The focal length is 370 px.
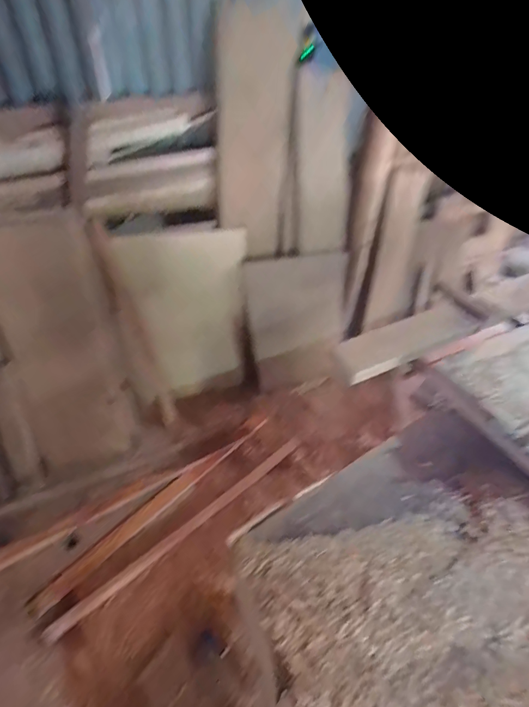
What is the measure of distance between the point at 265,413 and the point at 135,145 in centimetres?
123.9

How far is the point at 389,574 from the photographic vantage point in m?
0.865

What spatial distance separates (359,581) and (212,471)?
0.885 metres

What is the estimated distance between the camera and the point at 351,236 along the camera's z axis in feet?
5.602

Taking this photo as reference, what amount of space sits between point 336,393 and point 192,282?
905mm

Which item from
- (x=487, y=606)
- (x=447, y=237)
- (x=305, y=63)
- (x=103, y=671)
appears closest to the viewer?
(x=487, y=606)

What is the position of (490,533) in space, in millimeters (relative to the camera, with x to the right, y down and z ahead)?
(520, 412, 860)

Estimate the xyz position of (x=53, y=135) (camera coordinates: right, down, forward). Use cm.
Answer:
(-67.4, -69.7, 119.5)

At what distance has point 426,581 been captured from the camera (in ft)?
2.753

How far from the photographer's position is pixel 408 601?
2.700 feet

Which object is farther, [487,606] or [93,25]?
[93,25]

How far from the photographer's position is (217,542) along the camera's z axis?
4.741ft

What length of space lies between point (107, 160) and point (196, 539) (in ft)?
4.578

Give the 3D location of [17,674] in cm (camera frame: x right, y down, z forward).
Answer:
(-75.3, 97.8, 115.5)

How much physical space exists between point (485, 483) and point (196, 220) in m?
1.341

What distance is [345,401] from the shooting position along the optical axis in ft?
6.167

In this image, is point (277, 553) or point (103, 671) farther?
point (103, 671)

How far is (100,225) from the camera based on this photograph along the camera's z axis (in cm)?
141.4

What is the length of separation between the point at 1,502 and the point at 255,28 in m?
1.881

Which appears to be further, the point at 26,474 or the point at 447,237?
the point at 447,237

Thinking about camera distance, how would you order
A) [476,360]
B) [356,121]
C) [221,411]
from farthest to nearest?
[221,411], [356,121], [476,360]

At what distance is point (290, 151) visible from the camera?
4.777 feet

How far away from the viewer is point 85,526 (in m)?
1.425
